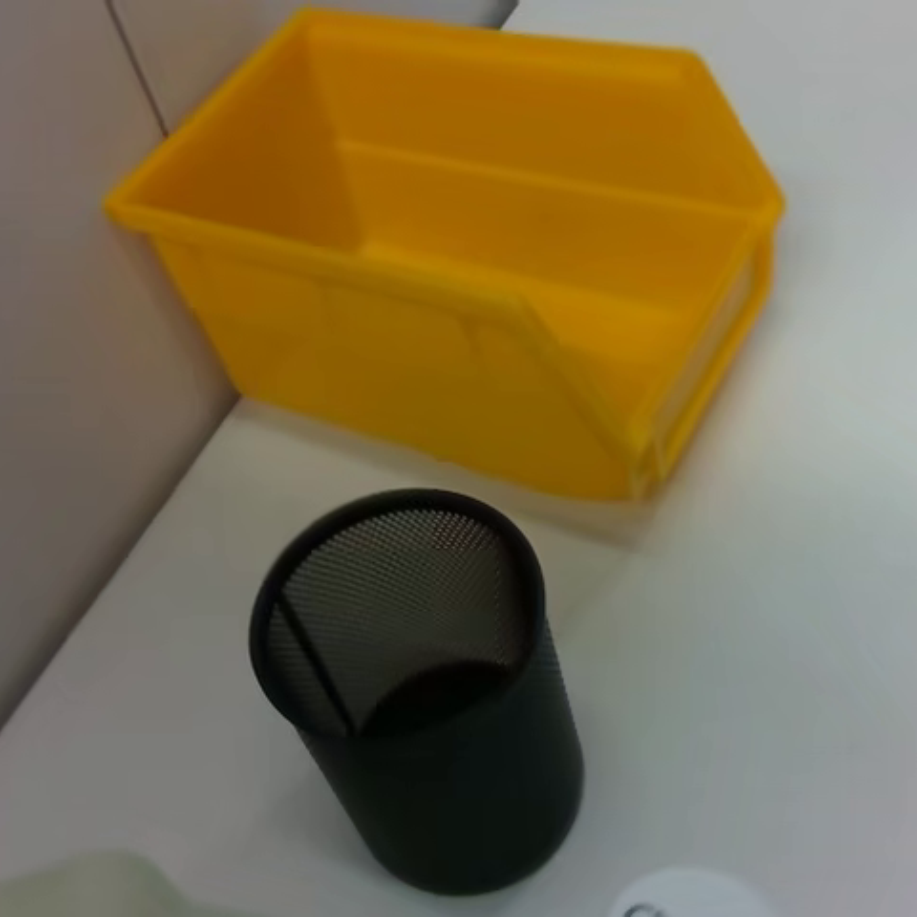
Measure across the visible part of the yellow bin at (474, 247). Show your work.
Physical span ~ 24.1 cm
Edges: (178, 132), (755, 316)
Span in pixels = sqrt((755 - 178)**2 + (316 - 132)**2) = 606 px
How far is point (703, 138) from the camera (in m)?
0.445
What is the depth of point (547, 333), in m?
0.380
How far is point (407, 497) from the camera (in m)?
0.345
